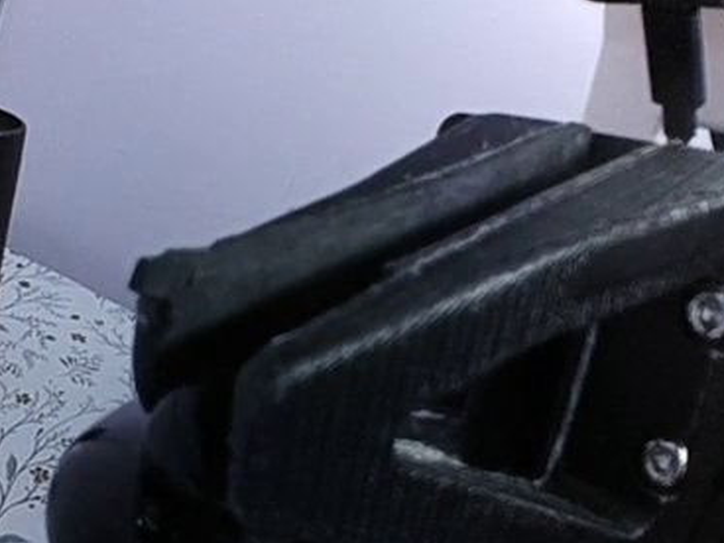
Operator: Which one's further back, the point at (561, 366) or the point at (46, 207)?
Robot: point at (46, 207)
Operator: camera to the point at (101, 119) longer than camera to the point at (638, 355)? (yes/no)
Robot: Yes
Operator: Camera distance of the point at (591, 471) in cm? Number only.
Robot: 9.0
